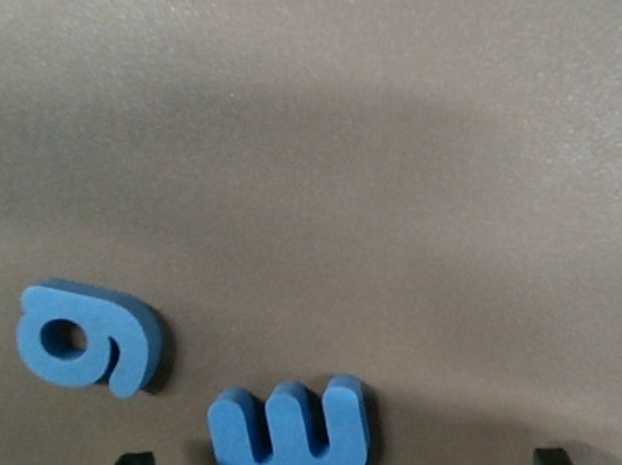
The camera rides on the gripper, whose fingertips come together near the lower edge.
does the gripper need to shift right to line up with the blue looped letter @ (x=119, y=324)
no
